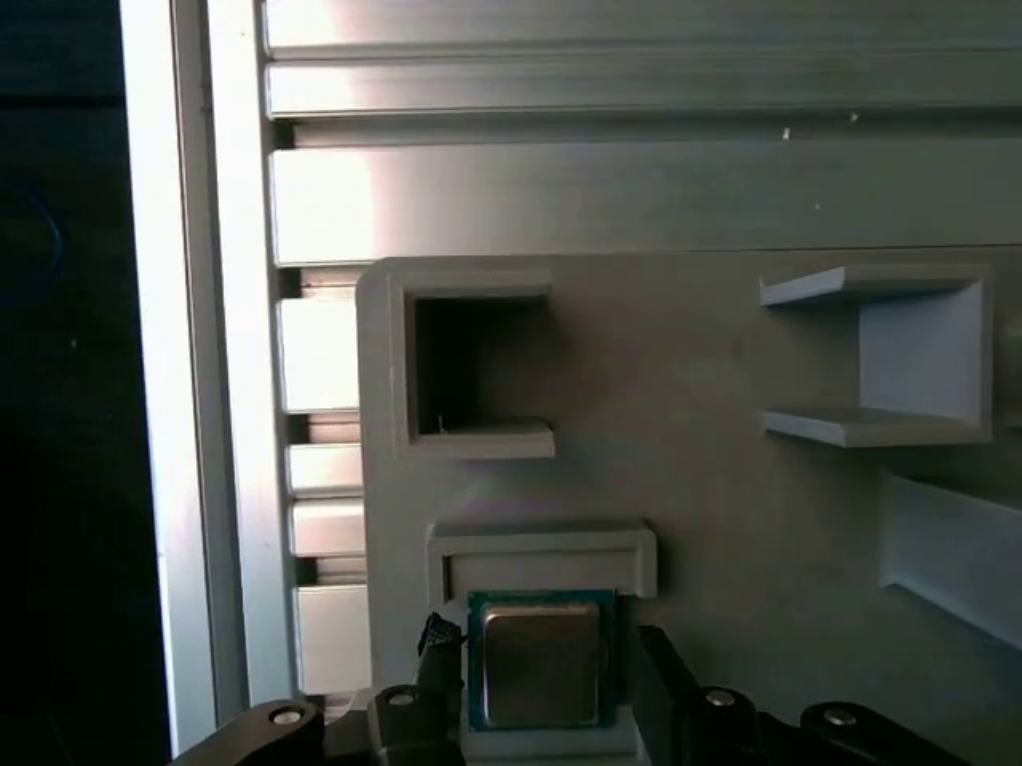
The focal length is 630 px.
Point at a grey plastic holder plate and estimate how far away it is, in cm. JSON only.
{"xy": [530, 554], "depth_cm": 16.0}
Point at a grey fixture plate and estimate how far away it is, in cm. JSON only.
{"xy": [655, 359], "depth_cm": 16.9}
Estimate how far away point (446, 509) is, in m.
0.17
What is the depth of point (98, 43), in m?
0.97
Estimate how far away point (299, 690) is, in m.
0.18
